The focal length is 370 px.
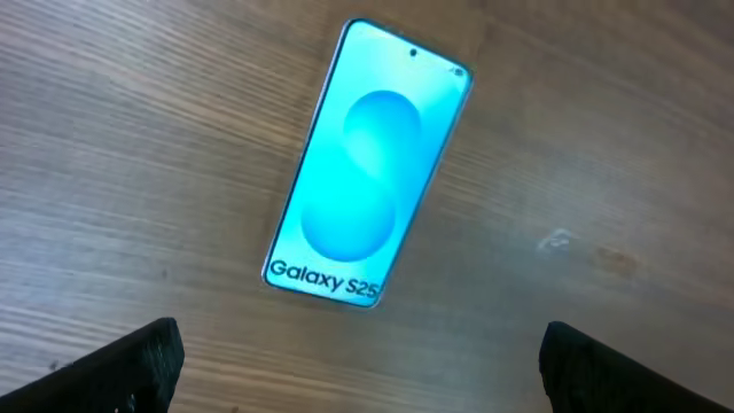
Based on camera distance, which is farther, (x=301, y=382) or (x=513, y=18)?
(x=301, y=382)

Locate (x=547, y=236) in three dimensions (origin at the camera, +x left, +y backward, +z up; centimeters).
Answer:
(-11.7, -24.2, -1.9)

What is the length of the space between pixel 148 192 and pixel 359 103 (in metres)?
0.114

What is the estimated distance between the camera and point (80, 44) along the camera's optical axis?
0.520 feet

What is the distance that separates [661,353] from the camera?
30.6 cm

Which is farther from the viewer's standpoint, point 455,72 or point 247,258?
point 247,258

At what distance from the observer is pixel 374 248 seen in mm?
209

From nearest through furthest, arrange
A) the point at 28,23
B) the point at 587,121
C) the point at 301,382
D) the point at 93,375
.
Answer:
the point at 93,375
the point at 28,23
the point at 587,121
the point at 301,382

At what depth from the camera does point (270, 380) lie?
236mm

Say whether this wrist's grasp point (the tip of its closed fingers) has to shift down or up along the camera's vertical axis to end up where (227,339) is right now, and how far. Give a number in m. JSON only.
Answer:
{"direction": "down", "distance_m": 0.044}

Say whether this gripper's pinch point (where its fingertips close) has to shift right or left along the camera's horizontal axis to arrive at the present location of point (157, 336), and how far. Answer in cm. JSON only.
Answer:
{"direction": "left", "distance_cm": 4.7}

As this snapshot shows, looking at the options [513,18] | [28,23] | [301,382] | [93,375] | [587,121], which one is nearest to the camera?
[93,375]

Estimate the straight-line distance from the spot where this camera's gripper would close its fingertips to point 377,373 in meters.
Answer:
0.175

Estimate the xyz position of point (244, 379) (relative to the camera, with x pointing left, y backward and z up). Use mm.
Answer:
(77, -232, -107)

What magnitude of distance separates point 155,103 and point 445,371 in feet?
0.798

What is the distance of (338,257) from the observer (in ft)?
0.679

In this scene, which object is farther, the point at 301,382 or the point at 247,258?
the point at 301,382

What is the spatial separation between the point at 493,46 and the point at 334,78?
87 millimetres

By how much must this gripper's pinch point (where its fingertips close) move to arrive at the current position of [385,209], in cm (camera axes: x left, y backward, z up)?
(-1.1, -10.8, 3.3)

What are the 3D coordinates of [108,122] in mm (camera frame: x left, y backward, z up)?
(120, -170, 40)

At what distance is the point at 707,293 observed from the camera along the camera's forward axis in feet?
0.957

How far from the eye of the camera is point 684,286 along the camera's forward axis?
284mm

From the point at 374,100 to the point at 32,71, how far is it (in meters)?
0.150

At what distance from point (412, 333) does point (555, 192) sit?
12.9 cm

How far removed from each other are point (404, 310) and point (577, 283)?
0.417 feet

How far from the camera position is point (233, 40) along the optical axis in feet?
0.556

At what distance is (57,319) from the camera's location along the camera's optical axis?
0.644ft
